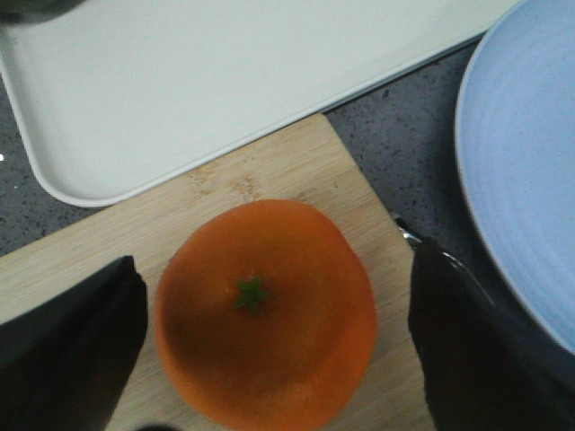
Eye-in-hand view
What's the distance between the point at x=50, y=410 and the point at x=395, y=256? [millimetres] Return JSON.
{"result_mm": 141}

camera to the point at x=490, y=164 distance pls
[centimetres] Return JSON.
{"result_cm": 20.6}

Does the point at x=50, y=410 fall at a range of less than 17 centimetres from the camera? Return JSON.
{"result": true}

